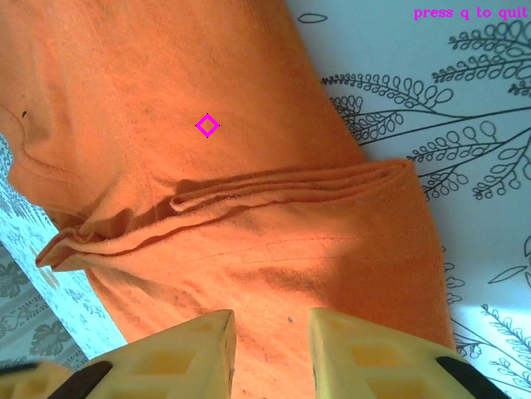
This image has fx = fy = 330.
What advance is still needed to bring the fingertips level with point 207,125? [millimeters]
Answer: 32
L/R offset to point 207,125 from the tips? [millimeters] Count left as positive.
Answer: 20
